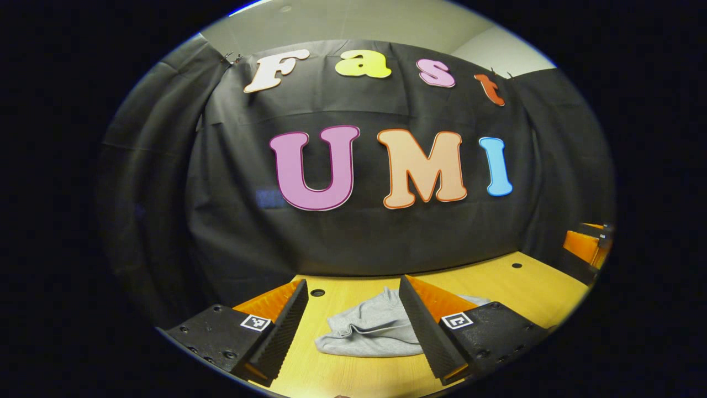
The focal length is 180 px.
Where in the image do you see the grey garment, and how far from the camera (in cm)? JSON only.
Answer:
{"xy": [376, 331], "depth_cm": 30.3}

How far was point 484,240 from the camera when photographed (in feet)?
1.952

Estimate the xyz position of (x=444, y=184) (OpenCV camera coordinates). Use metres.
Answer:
(0.325, -0.070, 0.571)

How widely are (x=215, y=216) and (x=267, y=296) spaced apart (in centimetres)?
59.6

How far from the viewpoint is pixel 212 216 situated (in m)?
0.490

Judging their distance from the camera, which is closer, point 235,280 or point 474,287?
point 474,287

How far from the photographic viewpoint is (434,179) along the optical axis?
0.566m

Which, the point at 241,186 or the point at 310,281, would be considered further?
the point at 310,281

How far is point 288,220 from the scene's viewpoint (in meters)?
0.558

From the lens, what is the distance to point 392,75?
1.700ft

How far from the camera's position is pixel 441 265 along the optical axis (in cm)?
60.8

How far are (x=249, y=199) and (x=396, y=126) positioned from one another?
0.573 m

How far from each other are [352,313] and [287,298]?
38.0cm

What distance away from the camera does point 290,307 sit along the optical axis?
0.084 meters

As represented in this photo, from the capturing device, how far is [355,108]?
521mm

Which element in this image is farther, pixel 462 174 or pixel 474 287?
pixel 462 174

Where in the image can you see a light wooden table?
(513,287)

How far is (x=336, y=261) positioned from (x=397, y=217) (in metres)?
0.278

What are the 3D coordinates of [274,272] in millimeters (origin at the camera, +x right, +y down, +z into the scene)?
(-304, 309, 580)
